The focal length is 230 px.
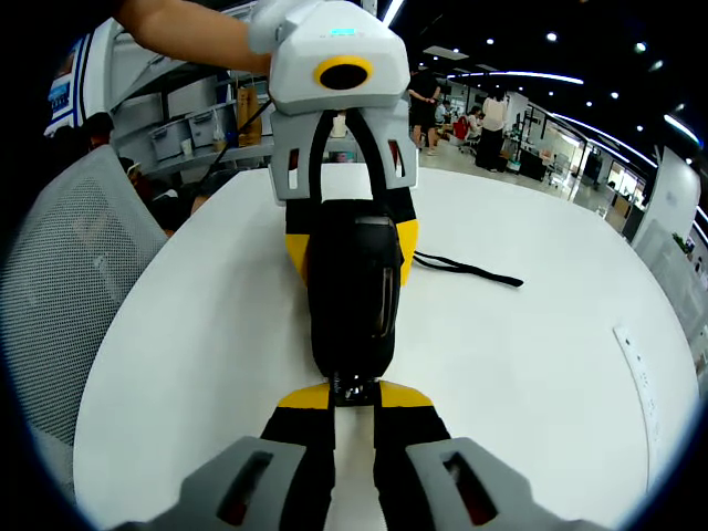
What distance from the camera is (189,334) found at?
15.0cm

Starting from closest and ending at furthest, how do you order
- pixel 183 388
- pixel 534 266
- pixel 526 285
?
pixel 183 388 < pixel 526 285 < pixel 534 266

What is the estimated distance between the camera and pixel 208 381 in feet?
0.41

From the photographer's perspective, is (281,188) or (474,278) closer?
(281,188)

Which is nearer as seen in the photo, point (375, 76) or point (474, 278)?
point (375, 76)

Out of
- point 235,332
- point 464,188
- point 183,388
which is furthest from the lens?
point 464,188

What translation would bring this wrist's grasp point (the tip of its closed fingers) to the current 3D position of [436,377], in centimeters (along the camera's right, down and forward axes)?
(4.9, 0.8, 1.2)

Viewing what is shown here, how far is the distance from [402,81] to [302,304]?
6.75 inches

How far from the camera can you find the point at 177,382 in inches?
4.66

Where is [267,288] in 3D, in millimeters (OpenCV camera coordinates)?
(-77, 14, 192)

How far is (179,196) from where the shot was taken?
2.974 feet

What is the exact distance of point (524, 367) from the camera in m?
0.14

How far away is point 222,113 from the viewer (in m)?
0.84

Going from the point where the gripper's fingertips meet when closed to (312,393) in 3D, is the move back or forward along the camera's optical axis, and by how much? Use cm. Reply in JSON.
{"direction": "back", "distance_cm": 3.5}

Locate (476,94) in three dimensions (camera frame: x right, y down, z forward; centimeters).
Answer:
(294.9, -437.0, 392.8)

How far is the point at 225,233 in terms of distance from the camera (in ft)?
0.83

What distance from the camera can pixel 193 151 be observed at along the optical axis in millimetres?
990

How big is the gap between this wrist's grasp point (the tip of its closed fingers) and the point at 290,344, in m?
0.06

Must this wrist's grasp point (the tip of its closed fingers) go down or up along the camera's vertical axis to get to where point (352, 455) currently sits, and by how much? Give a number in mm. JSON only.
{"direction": "down", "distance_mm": 39}

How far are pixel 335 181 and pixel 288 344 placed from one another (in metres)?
0.30

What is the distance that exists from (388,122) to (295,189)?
0.08 metres

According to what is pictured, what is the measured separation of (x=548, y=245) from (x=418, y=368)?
11.81 inches

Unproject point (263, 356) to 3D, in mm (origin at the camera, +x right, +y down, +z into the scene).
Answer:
(-63, 58, 145)

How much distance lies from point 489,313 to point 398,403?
137mm

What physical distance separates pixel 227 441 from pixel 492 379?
179 millimetres

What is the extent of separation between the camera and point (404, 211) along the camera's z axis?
5.96 inches
